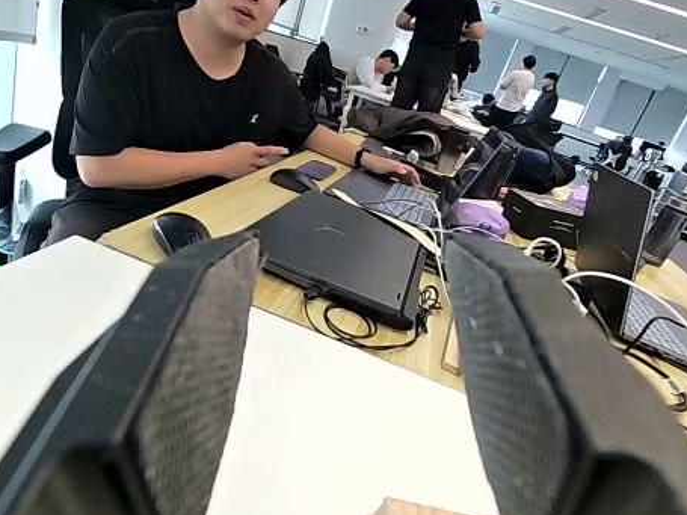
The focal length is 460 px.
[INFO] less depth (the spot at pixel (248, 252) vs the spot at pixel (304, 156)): spot at pixel (248, 252)
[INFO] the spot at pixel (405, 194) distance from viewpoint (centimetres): 115.7
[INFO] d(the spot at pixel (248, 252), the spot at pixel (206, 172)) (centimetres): 92.6
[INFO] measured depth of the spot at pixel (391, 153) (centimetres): 159.9
